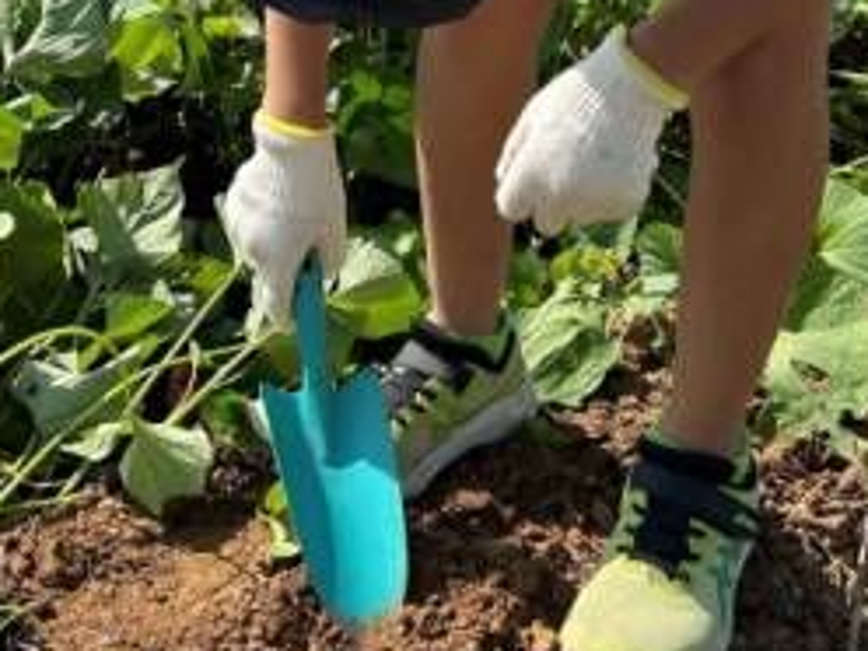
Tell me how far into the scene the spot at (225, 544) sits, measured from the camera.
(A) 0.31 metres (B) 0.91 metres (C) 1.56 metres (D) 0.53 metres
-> (C)
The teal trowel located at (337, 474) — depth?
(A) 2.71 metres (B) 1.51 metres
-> (B)
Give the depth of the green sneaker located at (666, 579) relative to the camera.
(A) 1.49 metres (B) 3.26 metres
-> (A)
